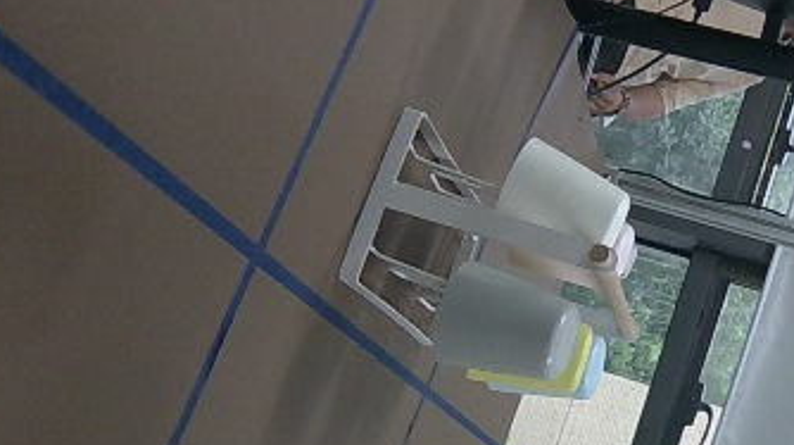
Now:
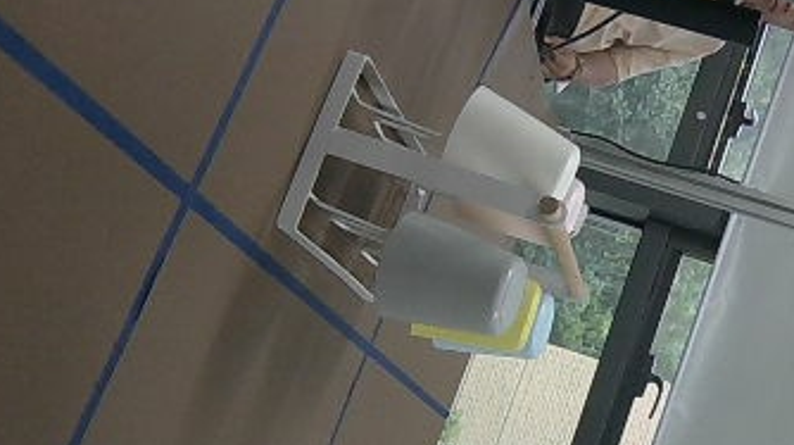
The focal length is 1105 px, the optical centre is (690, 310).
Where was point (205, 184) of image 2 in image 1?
[272, 243]
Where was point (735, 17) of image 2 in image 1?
[778, 54]
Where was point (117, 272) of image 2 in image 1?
[190, 331]
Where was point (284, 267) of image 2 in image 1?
[345, 317]
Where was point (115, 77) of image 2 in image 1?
[188, 148]
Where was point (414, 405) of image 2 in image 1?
[470, 443]
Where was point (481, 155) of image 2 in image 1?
[533, 205]
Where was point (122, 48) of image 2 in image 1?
[195, 121]
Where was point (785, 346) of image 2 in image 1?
out of view
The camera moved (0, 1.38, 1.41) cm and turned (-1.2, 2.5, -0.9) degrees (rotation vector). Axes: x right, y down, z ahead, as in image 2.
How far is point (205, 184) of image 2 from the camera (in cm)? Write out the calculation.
Match in image 1: (272, 243)
Lens distortion: small
Without the rotation = (272, 243) rotated by (1.2, -2.5, 0.9) degrees = (217, 211)
Parallax in y = 211 − 184 = 27 px
Pixels from centre = 211 − 310 = -99 px
Depth = (focal length × move down − pixels from centre × move ahead) / parallax = (1105 × 1.38 − (-99) × 1.41) / 27 = (1524.9 − (-139.59)) / 27 = 1664.49 / 27 = 61.6 cm
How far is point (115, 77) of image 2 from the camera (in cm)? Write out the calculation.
Match in image 1: (188, 148)
Lens distortion: small
Without the rotation = (188, 148) rotated by (1.2, -2.5, 0.9) degrees = (130, 112)
Parallax in y = 112 − 77 = 35 px
Pixels from centre = 112 − 310 = -198 px
Depth = (focal length × move down − pixels from centre × move ahead) / parallax = (1105 × 1.38 − (-198) × 1.41) / 35 = (1524.9 − (-279.18)) / 35 = 1804.08 / 35 = 51.5 cm
